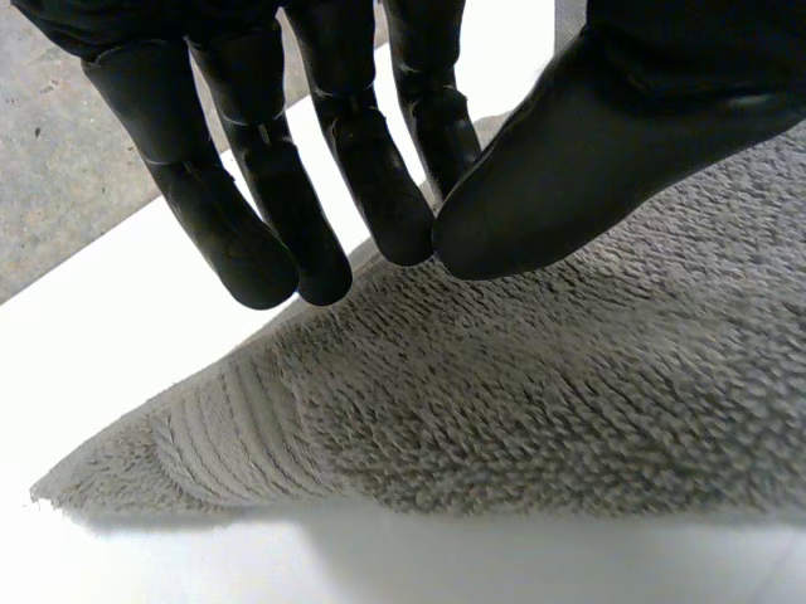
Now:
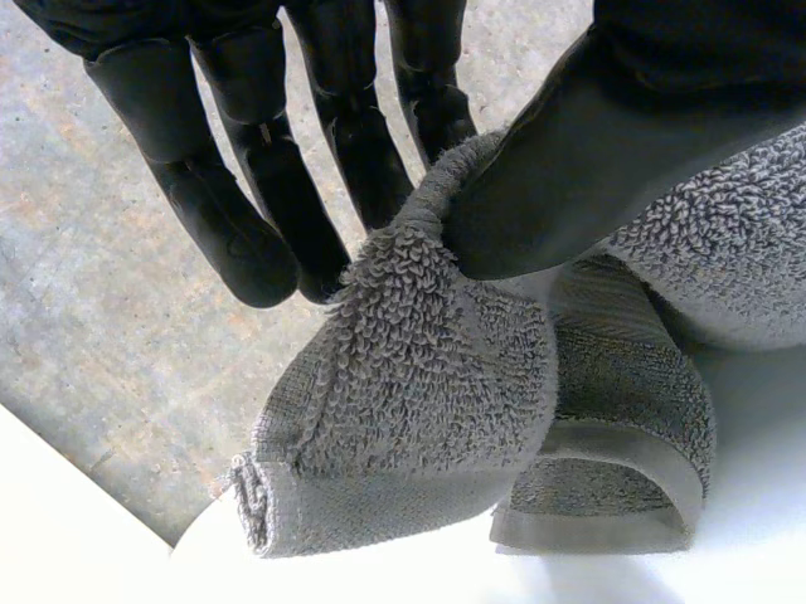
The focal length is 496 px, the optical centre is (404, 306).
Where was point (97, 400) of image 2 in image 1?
out of view
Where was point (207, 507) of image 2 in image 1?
out of view
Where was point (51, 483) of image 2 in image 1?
out of view
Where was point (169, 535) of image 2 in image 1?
out of view
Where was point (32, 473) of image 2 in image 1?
out of view
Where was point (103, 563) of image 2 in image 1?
out of view
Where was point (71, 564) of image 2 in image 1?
out of view
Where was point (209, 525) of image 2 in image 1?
out of view
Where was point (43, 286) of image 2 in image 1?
out of view
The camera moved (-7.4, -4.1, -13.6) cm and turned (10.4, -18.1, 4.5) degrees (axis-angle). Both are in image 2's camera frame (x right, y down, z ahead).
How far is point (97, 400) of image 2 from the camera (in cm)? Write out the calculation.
Match in image 1: out of view, so can't triangulate
Depth ≈ 59.6 cm
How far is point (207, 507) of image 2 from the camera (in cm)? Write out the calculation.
Match in image 1: out of view, so can't triangulate
Depth ≈ 64.6 cm
